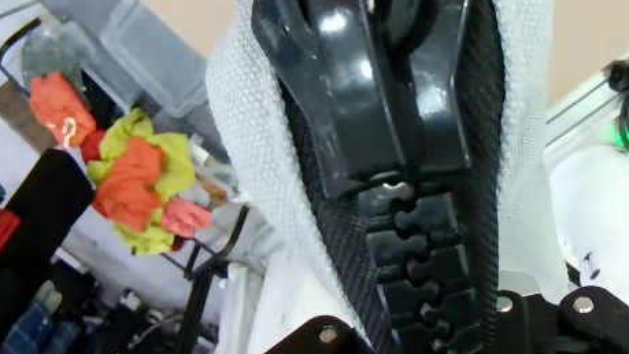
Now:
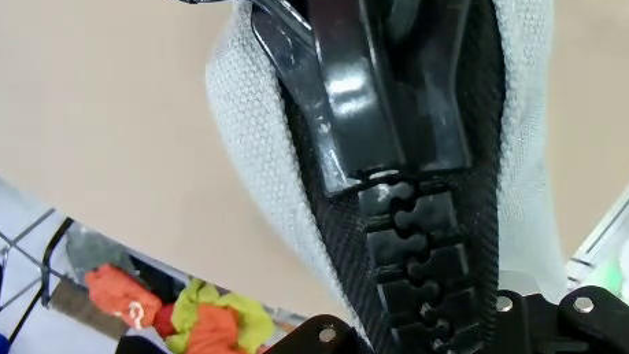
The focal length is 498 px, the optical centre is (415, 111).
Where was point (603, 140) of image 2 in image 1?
[578, 27]
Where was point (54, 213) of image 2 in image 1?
[23, 10]
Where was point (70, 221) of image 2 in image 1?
[37, 23]
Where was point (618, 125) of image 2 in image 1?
[595, 19]
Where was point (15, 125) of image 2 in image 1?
out of view
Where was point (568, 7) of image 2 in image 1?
out of view
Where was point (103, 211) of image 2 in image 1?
out of view
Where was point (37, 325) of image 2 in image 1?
out of view
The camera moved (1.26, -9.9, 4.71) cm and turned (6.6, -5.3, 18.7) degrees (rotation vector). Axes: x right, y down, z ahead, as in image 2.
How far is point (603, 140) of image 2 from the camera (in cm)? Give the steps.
Same point in image 1: (578, 27)
Lens distortion: too large to triangulate
Depth by eye ≈ 37.2 cm
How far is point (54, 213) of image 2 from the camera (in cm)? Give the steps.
Same point in image 1: (23, 10)
Lens distortion: too large to triangulate
Depth by eye ≈ 131.9 cm
